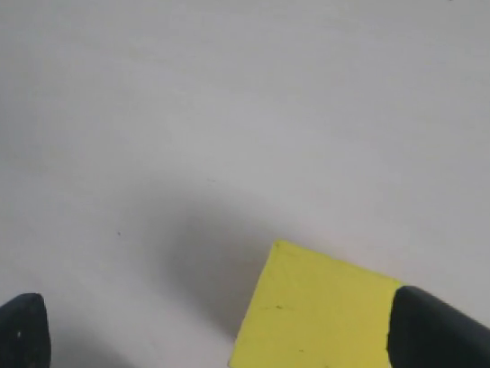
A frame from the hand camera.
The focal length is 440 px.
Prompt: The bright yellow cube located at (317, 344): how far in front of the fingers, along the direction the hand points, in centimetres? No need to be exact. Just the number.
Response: 5

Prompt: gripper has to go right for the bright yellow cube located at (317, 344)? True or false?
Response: True.

